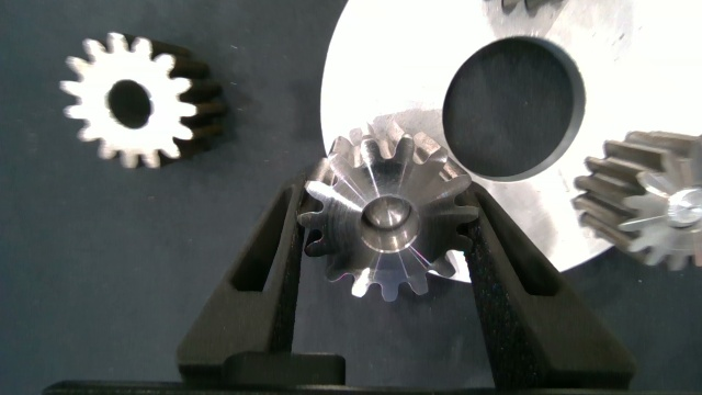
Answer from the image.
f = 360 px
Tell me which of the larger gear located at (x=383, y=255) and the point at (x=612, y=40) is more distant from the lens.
I think the point at (x=612, y=40).
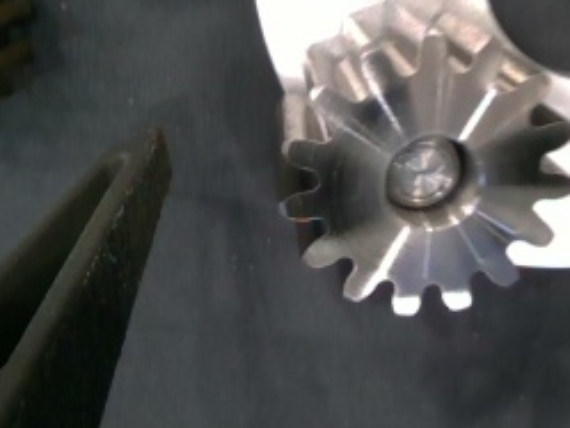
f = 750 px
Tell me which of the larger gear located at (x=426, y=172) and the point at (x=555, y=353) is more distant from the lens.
I think the point at (x=555, y=353).
